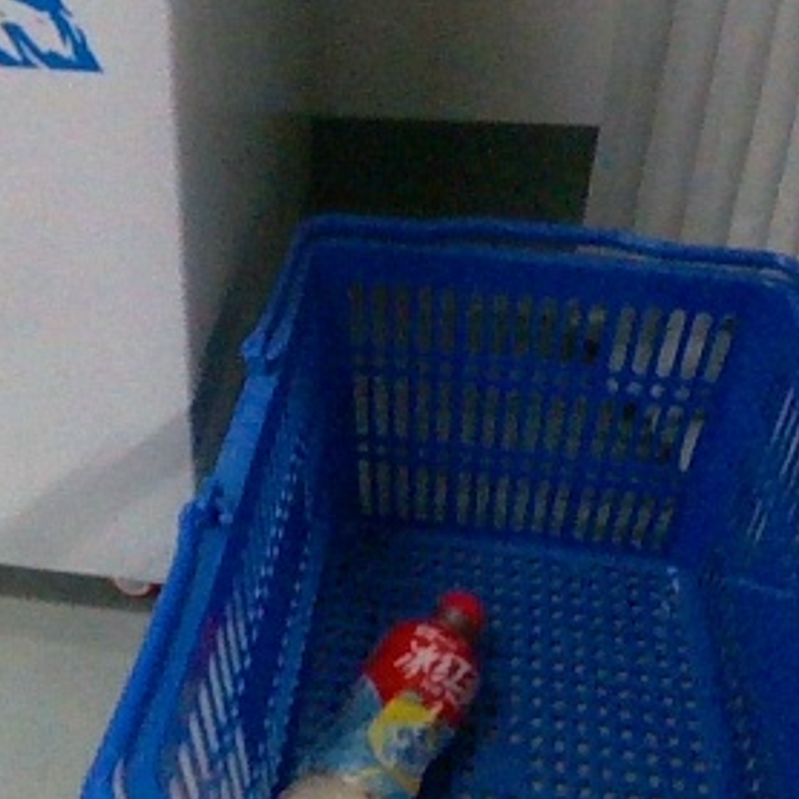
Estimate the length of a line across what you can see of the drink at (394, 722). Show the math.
Actual size ≈ 5.7 cm
Edges: (352, 695), (439, 752)
Apparent size = √((439 - 352)² + (752 - 695)²) = 104 px
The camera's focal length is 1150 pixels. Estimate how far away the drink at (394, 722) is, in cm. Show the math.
Distance = focal length · actual size / apparent size = 1150 · 5.7 / 104 = 63.0 cm
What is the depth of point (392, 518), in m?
0.817
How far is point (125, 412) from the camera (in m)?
0.645
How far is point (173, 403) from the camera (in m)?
0.638
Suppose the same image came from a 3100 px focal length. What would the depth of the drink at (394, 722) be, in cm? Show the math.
Distance = focal length · actual size / apparent size = 3100 · 5.7 / 104 = 169.9 cm
